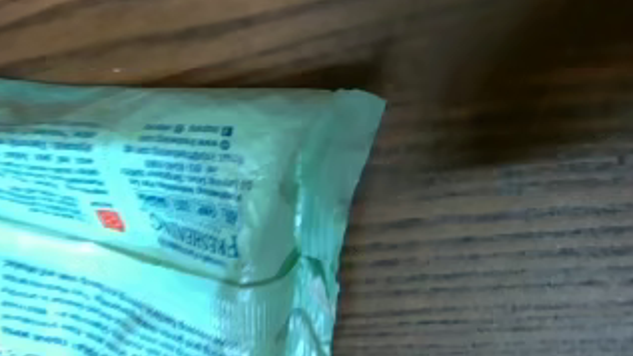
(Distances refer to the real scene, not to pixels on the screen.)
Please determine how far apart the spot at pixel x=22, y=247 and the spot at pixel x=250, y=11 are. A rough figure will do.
7 centimeters.
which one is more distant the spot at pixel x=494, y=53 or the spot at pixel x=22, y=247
The spot at pixel x=22, y=247.
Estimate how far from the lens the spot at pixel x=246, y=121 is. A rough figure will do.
11 centimeters.
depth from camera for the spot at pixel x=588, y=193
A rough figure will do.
12 centimeters.
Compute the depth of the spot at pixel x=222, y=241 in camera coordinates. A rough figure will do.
11 centimeters.
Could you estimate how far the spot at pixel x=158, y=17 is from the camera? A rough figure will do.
13 centimeters.
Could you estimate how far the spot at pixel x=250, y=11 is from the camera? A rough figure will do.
12 centimeters.
